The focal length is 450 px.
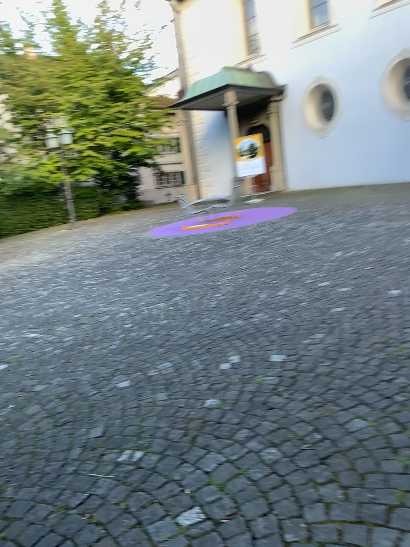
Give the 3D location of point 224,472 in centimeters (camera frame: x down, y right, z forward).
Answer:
(89, 9, 198)

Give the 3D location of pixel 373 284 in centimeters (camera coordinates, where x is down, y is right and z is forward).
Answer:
(16, 158, 424)

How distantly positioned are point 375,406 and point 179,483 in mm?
1031

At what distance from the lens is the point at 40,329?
472cm

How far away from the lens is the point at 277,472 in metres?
1.90

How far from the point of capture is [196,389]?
283 centimetres

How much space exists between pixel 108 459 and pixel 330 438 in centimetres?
108

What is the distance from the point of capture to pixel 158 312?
14.9 feet

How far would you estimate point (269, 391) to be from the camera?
8.63 ft

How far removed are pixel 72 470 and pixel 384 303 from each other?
2665 mm

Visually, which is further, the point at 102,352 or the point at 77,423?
the point at 102,352

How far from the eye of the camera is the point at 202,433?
232 centimetres

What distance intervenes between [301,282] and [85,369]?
239cm

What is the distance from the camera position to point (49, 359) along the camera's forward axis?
3.83 m

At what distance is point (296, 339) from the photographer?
10.8 feet

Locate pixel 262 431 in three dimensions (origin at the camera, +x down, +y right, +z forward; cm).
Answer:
(81, 29, 223)

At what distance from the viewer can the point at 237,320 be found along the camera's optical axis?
3.92 m

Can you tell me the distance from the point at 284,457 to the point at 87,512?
2.84 ft

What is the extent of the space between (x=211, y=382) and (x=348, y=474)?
3.94 feet
